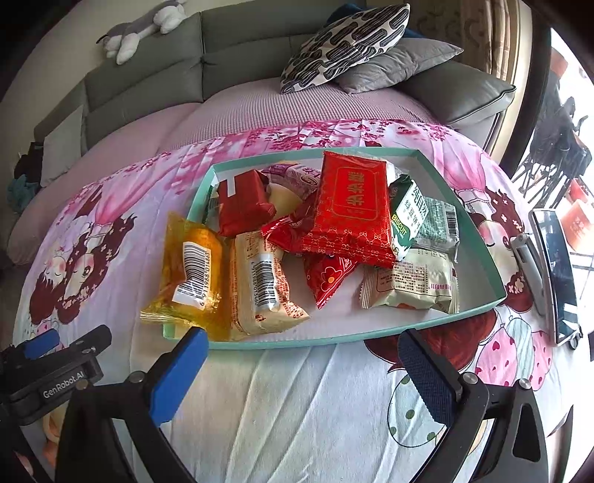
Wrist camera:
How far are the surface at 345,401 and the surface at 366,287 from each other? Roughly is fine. roughly 9 centimetres
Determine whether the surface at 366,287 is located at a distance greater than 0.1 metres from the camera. Yes
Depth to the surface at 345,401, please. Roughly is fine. 14 centimetres from the camera.
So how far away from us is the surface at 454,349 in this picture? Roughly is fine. Maybe 14 centimetres.
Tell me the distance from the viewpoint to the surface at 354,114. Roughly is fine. The depth is 41 centimetres.
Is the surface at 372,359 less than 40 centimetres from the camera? Yes
